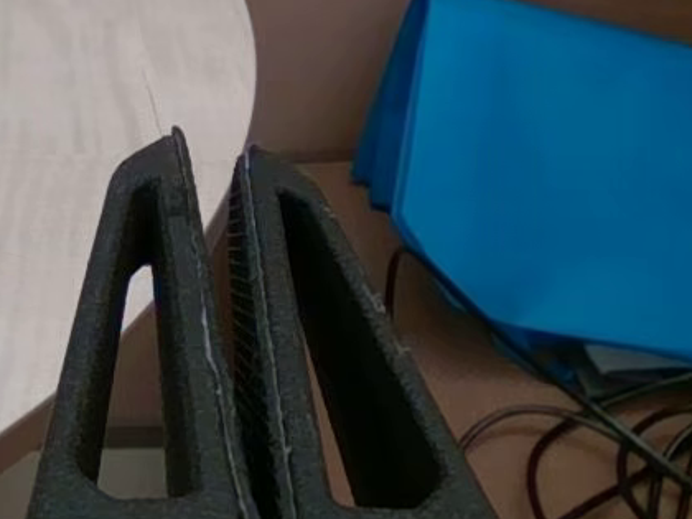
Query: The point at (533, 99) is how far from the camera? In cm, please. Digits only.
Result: 77.3
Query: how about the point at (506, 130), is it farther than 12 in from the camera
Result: Yes.
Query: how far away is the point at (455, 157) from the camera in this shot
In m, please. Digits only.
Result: 0.752
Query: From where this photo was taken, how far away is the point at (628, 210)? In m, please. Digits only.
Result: 0.771
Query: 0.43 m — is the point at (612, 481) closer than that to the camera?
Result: No.
